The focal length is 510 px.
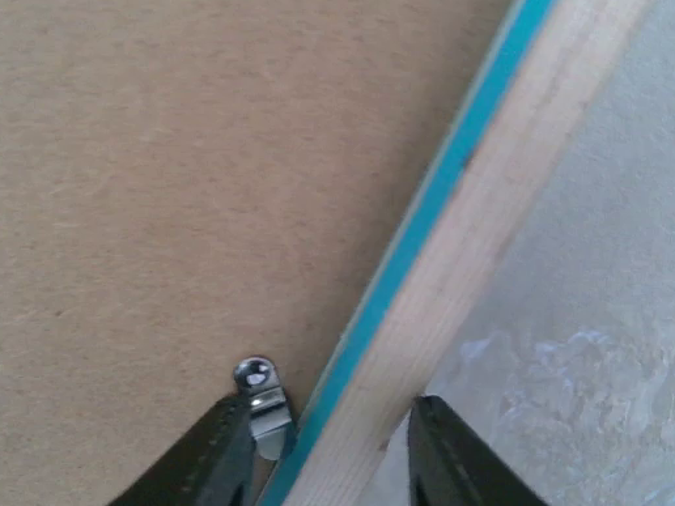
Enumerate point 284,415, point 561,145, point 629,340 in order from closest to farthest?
point 561,145, point 284,415, point 629,340

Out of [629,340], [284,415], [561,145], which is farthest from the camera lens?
[629,340]

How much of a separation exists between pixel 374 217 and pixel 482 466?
47mm

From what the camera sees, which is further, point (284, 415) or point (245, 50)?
point (284, 415)

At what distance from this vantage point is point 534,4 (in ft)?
0.235

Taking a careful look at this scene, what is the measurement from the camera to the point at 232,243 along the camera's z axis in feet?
0.305

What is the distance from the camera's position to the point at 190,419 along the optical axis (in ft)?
0.349

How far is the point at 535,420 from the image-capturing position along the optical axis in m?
0.129

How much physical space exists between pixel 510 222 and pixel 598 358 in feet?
0.211

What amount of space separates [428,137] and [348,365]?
1.70 inches

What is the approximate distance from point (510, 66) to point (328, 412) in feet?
0.210

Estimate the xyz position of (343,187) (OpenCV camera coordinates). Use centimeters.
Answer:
(0.1, -1.2, 9.2)

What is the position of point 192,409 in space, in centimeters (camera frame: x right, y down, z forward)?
(-3.0, 3.2, 10.6)

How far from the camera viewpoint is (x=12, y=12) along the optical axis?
0.071 m

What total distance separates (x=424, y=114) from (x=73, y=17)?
0.057m

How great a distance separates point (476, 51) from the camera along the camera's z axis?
87mm

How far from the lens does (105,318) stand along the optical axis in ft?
0.307

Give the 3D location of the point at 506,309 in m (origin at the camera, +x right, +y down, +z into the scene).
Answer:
(0.037, 0.012, 0.112)

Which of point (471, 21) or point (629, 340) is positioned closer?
point (471, 21)

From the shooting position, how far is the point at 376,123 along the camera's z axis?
89mm

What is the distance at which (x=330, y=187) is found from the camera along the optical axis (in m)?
0.092
